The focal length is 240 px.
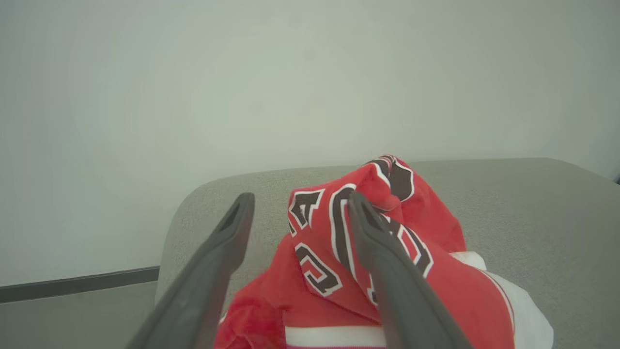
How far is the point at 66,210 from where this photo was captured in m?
0.41

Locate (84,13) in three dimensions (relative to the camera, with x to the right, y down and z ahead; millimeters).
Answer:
(-273, -217, 264)

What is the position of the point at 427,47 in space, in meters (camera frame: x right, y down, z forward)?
(0.202, -0.251, 0.399)

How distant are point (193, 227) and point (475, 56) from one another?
564 mm

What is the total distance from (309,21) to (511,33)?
0.39 meters

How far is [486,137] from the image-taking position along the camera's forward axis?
0.59m

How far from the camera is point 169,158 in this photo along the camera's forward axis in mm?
411

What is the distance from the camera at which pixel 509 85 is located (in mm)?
500

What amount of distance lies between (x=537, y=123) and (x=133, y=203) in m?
0.98

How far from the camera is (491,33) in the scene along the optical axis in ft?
1.34

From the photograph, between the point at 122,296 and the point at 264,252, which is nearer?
the point at 264,252

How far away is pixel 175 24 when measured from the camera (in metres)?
0.30

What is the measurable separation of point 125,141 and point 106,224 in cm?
19.9

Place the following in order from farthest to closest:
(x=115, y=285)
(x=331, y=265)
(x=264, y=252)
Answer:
(x=115, y=285)
(x=264, y=252)
(x=331, y=265)

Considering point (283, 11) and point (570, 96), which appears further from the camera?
point (570, 96)

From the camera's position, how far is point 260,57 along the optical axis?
349mm

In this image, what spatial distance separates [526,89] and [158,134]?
77.7 cm

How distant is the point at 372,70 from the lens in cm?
40.3

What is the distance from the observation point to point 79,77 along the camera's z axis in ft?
0.99

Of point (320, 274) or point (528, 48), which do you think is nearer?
point (320, 274)

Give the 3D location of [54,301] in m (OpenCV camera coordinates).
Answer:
(-0.533, 0.225, 0.456)

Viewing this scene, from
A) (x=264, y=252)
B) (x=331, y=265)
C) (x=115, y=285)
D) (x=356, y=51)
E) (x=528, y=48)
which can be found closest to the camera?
(x=331, y=265)

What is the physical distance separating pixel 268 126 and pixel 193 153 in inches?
5.57
